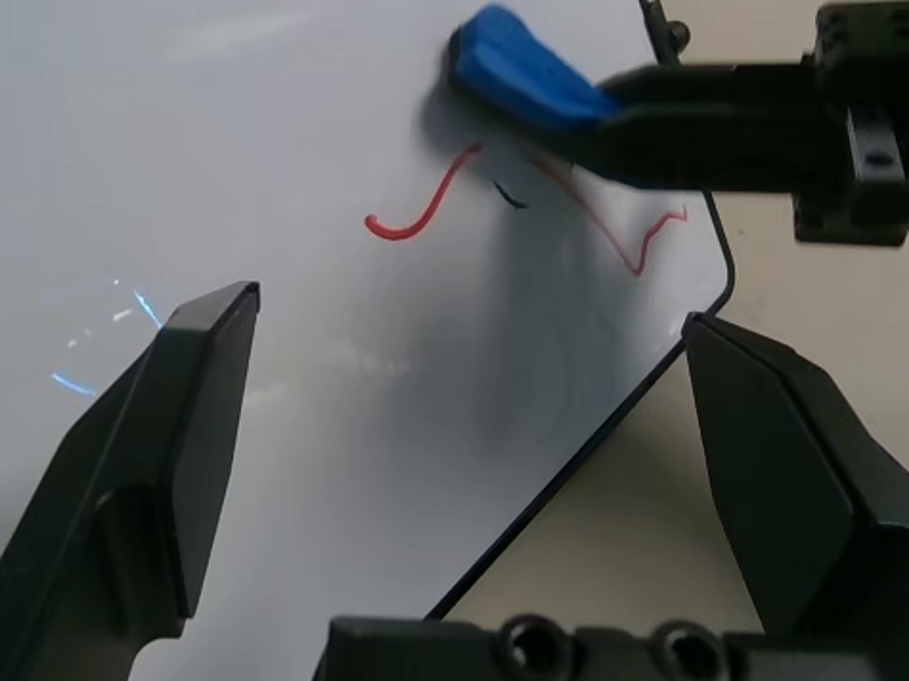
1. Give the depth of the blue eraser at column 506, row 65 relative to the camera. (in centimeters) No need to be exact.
The blue eraser at column 506, row 65 sits about 21 centimeters away.
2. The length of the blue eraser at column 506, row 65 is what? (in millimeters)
45 millimeters.
